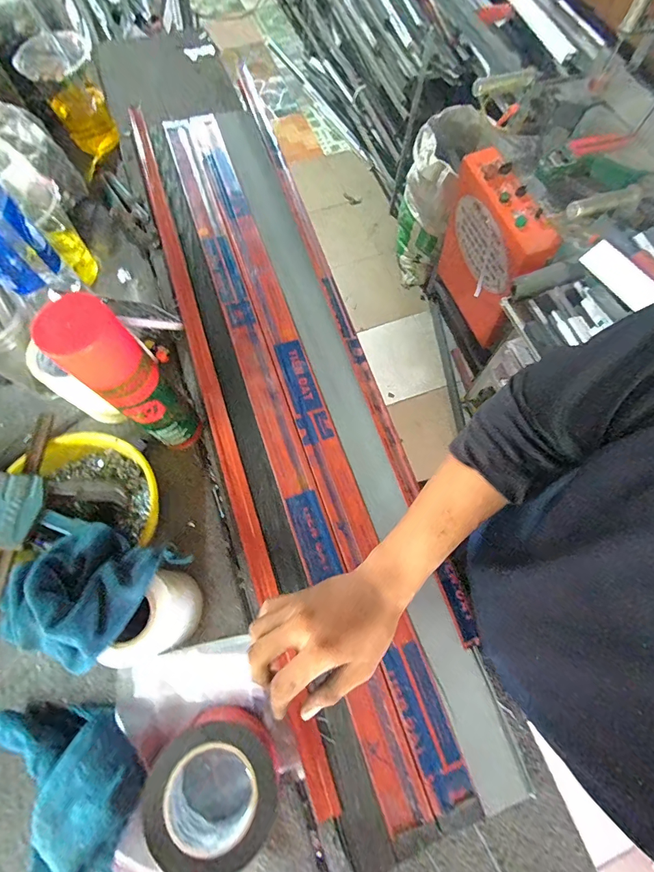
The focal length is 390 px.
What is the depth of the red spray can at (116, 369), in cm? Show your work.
Edges: (43, 305), (198, 438)
True size ~ 22.5 cm
Apparent size = sqrt((198 - 43)**2 + (438 - 305)**2) = 204 px
Depth = focal length * true size / apparent size = 390 * 22.5 / 204 = 43.0 cm
